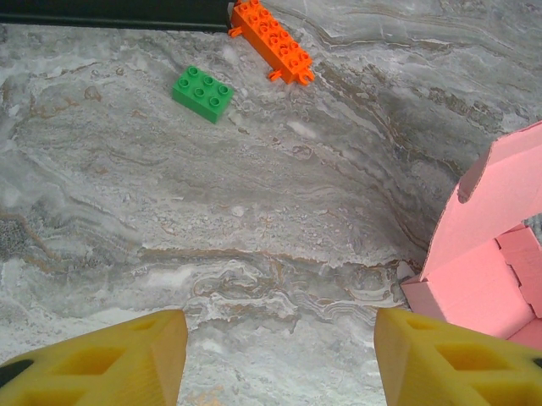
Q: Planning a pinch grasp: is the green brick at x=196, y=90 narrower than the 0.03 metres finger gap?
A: No.
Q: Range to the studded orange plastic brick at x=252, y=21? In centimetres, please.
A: The camera is 34.6 centimetres from the studded orange plastic brick at x=252, y=21.
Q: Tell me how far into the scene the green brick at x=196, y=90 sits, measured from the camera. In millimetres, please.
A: It's roughly 306 millimetres from the lens.
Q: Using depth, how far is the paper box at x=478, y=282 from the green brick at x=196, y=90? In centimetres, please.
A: That's roughly 35.4 centimetres.
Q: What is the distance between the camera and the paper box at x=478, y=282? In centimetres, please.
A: It's 35.8 centimetres away.
